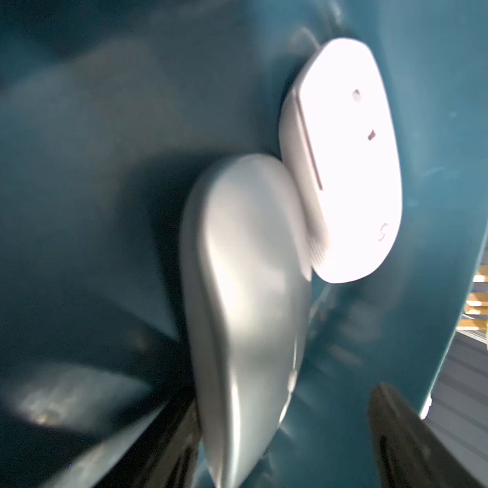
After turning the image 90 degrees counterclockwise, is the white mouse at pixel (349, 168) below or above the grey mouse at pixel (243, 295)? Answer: above
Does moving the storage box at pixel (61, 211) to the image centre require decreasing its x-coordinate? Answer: no
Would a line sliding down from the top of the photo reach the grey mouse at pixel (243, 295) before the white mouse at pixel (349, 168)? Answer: no
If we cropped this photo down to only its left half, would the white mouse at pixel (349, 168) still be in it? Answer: no
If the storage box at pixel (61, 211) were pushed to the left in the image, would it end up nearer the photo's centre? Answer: no
